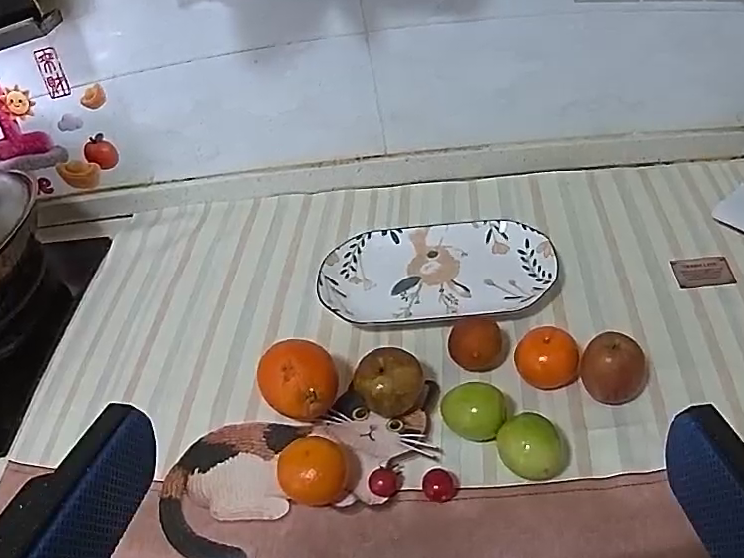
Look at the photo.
**Between the brown pear and the empty oval patterned plate at (525, 289), which is wider in real life?
[a] the empty oval patterned plate
[b] the brown pear**
a

**Tell me whether the empty oval patterned plate at (525, 289) needs to go down or up in the image to reach the brown pear.
[a] up
[b] down**
b

**Pretend the robot grabs the red apple and brings it to the brown pear. Does the gripper carry it left or right in the frame?
[a] right
[b] left**
b

**To end up at the empty oval patterned plate at (525, 289), should the brown pear be nudged left or right?
[a] right
[b] left**
a

